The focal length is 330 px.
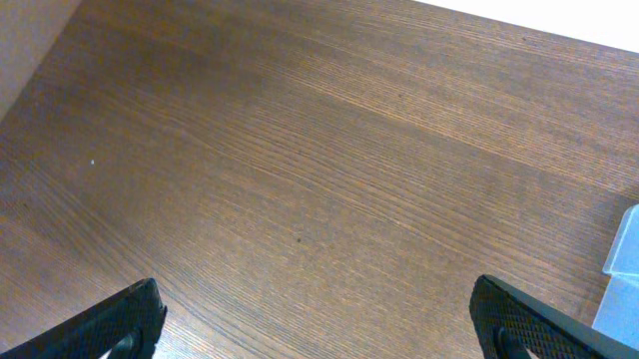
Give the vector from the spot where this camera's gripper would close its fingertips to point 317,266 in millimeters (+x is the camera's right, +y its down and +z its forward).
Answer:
(-3, 51, 221)

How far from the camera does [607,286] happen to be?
272 millimetres

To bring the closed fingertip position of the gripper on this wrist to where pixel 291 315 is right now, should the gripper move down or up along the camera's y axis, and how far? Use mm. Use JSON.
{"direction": "down", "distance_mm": 95}

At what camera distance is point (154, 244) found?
351 millimetres

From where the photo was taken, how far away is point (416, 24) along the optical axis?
36.9 cm

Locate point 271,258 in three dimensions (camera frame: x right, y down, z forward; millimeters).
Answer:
(-50, 79, 326)

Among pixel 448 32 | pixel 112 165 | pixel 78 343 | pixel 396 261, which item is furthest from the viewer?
pixel 112 165

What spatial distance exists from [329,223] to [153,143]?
23.6cm

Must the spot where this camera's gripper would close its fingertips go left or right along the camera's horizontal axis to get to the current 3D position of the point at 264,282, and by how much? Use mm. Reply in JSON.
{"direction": "left", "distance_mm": 55}

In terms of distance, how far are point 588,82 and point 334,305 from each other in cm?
33.3

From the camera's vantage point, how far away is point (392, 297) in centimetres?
29.8

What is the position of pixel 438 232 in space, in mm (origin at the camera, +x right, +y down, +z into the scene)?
(112, 50, 306)

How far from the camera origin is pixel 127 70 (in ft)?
1.390

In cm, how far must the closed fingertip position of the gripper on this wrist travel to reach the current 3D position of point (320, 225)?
23.1

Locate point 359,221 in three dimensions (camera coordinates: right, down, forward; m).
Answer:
(0.039, 0.041, 0.321)

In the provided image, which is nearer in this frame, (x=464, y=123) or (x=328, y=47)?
(x=464, y=123)

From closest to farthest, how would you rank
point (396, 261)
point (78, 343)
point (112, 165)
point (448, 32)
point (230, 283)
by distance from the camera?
1. point (78, 343)
2. point (396, 261)
3. point (230, 283)
4. point (448, 32)
5. point (112, 165)

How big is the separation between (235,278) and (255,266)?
0.024 metres

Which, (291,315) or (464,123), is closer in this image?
(291,315)

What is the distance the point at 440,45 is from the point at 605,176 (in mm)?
204

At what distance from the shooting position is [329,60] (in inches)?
14.79

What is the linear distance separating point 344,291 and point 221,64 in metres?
0.304

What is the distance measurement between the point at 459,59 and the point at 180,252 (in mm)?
365

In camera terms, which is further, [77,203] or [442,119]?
[77,203]

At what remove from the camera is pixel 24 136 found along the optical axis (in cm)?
42.2

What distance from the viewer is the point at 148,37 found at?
1.421 feet

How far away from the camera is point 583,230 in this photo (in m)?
0.286
